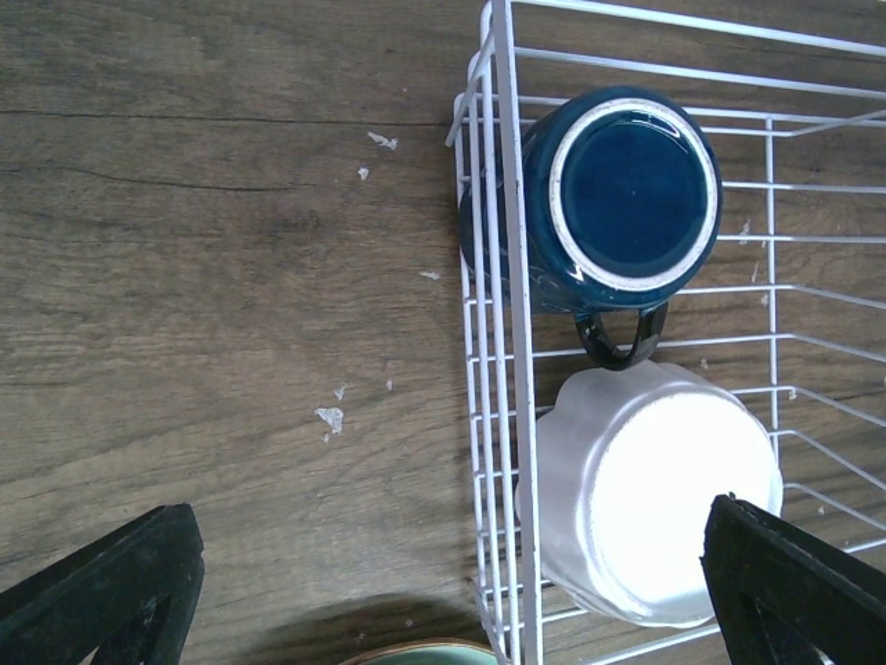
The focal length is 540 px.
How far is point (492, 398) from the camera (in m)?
0.292
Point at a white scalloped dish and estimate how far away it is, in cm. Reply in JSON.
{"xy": [665, 506], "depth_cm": 25.3}
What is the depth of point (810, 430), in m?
0.362
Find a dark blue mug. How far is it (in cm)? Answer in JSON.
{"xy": [631, 194], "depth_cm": 20.0}
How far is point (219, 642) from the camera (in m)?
0.253
